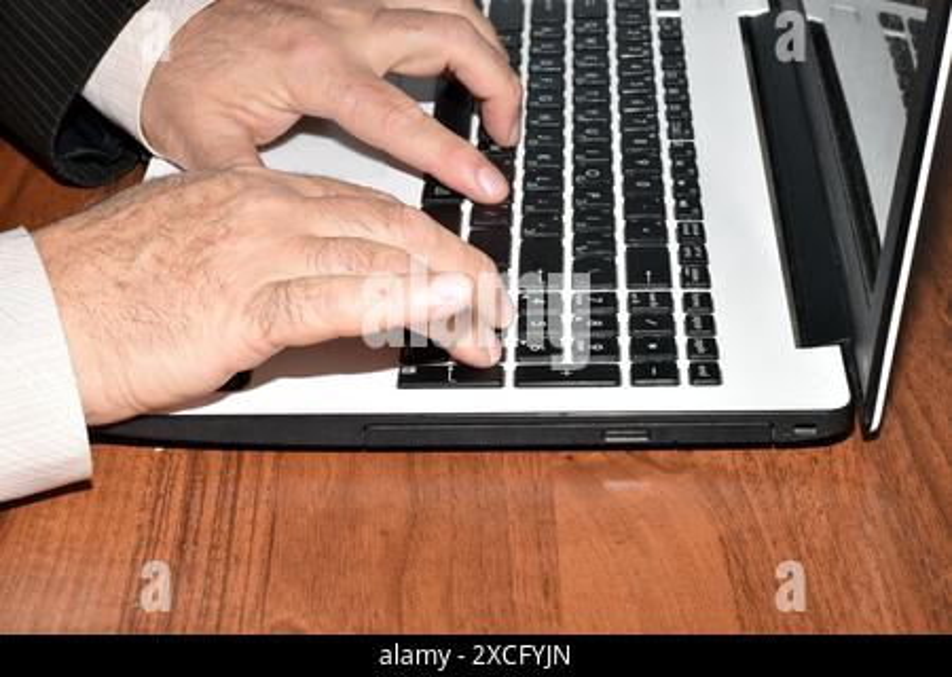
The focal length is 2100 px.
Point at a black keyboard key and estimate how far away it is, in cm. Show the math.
Location: (570, 375)
Edge pixels: (517, 377), (620, 375)
Size in the image = sqrt((620 - 517)^2 + (377 - 375)^2) = 103 px
True size: about 3.4 cm
Depth = focal length * true size / size in the image = 2100 * 3.4 / 103 = 69.3 cm
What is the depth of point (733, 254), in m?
0.738
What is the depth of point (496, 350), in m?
0.686
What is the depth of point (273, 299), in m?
0.686
